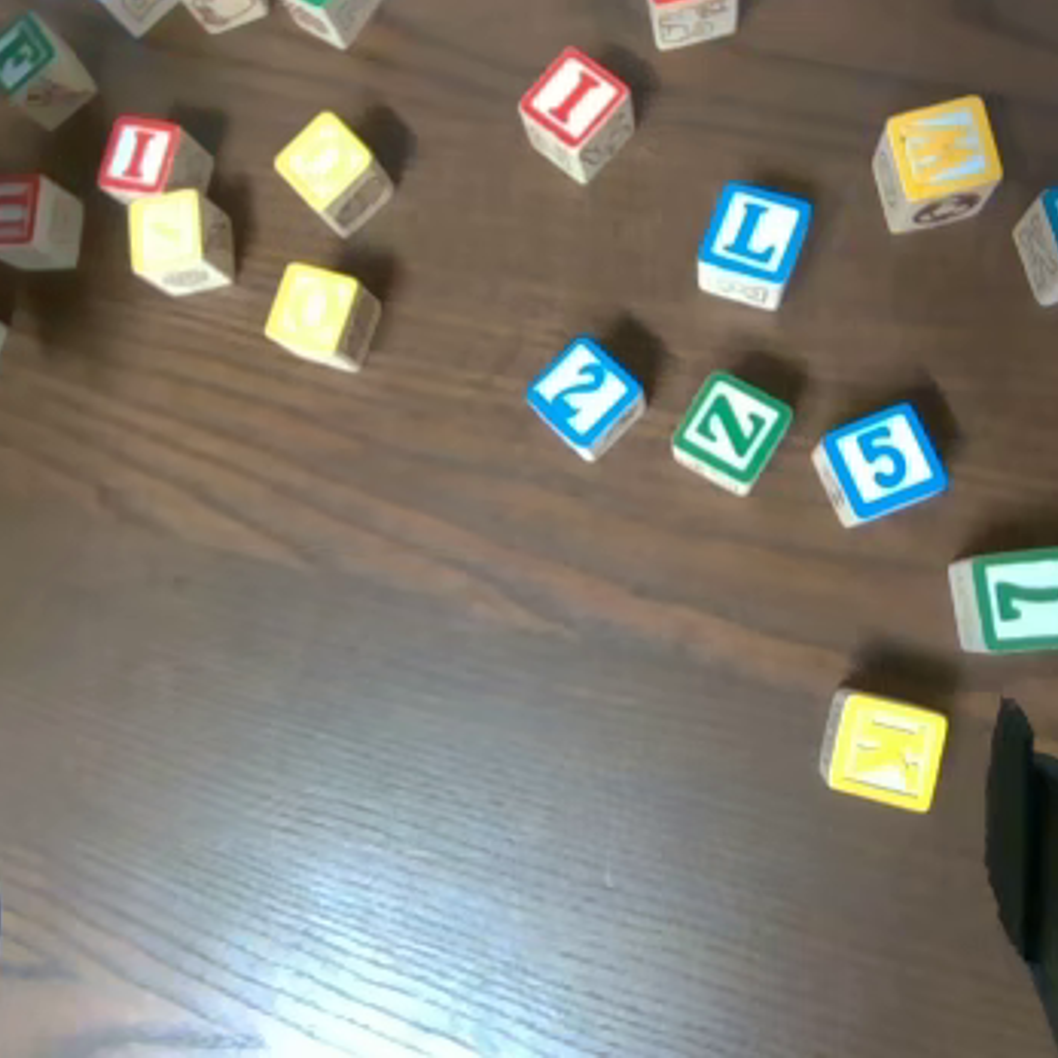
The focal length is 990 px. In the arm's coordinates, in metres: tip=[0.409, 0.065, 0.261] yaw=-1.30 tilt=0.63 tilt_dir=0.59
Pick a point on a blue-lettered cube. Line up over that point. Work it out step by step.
Blue-lettered cube: pixel (583, 397)
Going straight down, the gripper lands at: (627, 723)
Error right in the image ≈ -0.010 m
Error up in the image ≈ 0.110 m
Image right, in the arm's axes = (cos(yaw), sin(yaw)) = (cos(-1.30), sin(-1.30)) = (0.267, -0.964)
Image up, in the arm's axes = (-sin(yaw), cos(yaw)) = (0.964, 0.267)
Move = error right × image right + error up × image up = -0.010 × (0.267, -0.964) + 0.110 × (0.964, 0.267) = (0.103, 0.039) m
Goal = tip + move = (0.409, 0.065) + (0.103, 0.039) = (0.512, 0.104) m
Distance to move = √(0.103² + 0.039²) = 0.110 m
Lined up before moving (within 0.02 m)? 0.110 ≥ 0.02, so no
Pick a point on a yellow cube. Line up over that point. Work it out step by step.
Yellow cube: pixel (882, 748)
Going straight down, the gripper lands at: (627, 723)
Error right in the image ≈ 0.081 m
Error up in the image ≈ -0.005 m
Image right, in the arm's axes = (cos(yaw), sin(yaw)) = (cos(-1.30), sin(-1.30)) = (0.267, -0.964)
Image up, in the arm's axes = (-sin(yaw), cos(yaw)) = (0.964, 0.267)
Move = error right × image right + error up × image up = 0.081 × (0.267, -0.964) + (-0.005) × (0.964, 0.267) = (0.017, -0.079) m
Goal = tip + move = (0.409, 0.065) + (0.017, -0.079) = (0.426, -0.014) m
Distance to move = √(0.017² + (-0.079)²) = 0.081 m
Lined up before moving (within 0.02 m)? 0.081 ≥ 0.02, so no
